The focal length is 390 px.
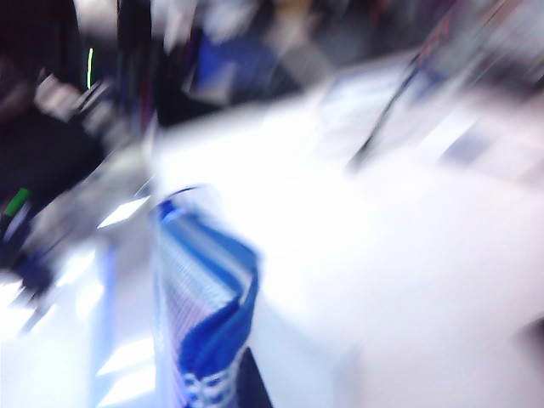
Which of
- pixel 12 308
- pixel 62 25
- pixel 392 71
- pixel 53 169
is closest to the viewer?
pixel 62 25

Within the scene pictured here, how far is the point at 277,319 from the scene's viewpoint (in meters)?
0.430

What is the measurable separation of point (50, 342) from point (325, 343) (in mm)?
329

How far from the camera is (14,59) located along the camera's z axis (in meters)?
0.297

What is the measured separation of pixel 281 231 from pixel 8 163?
1323 millimetres

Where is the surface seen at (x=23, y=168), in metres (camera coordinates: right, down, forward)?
(-0.895, -0.120, 1.370)

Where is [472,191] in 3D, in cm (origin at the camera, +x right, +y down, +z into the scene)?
(25.7, -1.5, 51.2)

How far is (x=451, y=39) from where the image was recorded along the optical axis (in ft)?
2.267

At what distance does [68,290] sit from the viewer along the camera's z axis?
516mm

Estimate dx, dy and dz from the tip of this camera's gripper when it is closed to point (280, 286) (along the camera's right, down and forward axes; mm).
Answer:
(13, 62, 364)

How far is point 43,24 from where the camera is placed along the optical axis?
283mm

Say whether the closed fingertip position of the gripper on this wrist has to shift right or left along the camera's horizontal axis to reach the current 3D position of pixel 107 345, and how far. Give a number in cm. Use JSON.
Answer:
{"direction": "left", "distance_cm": 18.7}

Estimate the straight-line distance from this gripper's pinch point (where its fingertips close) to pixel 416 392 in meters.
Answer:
0.322

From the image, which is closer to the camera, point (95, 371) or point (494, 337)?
point (494, 337)

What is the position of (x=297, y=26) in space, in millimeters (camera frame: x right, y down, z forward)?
(52, -436, 961)

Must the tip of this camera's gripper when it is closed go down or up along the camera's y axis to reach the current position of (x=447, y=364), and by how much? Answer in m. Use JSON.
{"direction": "down", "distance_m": 0.115}

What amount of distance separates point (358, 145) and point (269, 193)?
0.165 meters

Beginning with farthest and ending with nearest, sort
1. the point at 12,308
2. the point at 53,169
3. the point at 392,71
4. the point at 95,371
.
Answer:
the point at 53,169
the point at 392,71
the point at 12,308
the point at 95,371

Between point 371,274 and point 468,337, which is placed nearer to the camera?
point 468,337

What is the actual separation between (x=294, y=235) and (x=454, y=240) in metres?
0.194

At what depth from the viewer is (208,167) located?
2.110 feet

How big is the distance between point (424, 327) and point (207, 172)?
1.310 feet

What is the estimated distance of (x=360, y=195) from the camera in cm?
53.9

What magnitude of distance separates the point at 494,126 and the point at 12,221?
0.669 m

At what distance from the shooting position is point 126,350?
17.32 inches

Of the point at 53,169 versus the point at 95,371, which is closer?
the point at 95,371

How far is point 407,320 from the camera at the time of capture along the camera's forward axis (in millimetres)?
403
